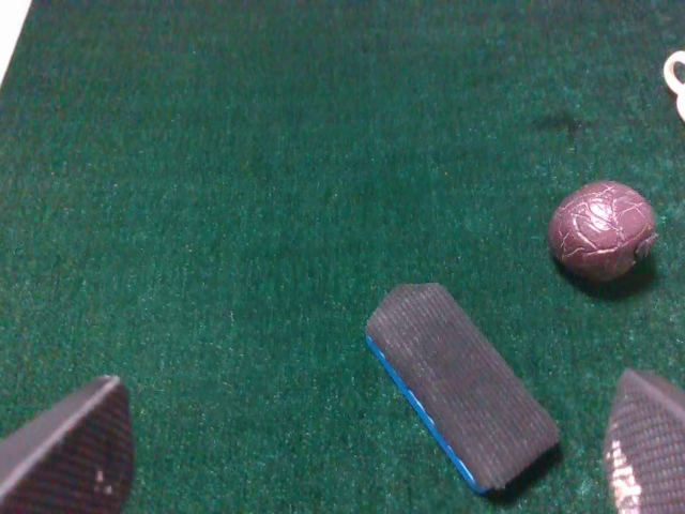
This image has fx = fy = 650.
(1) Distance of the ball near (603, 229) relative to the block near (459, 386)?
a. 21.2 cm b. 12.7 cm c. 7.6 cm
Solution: b.
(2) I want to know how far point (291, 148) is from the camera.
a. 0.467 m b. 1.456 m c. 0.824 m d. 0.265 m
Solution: a.
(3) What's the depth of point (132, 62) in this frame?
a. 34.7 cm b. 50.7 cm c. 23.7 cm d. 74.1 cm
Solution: b.
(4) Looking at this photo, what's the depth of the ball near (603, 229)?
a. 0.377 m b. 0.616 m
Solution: a.
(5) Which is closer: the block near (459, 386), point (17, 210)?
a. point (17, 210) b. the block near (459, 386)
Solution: b.
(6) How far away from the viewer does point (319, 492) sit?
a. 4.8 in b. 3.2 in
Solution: b.
